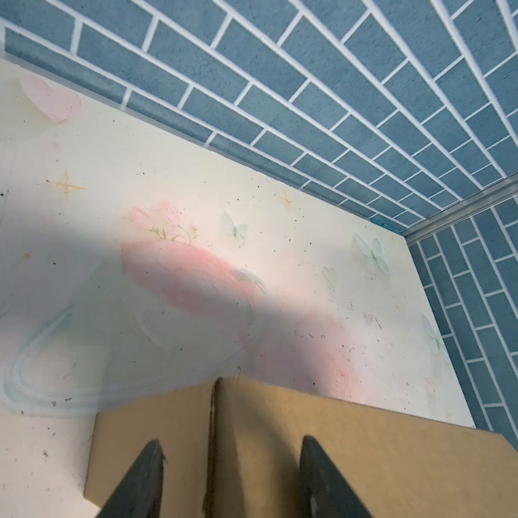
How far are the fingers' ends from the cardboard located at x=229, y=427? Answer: Roughly 0.007 m.
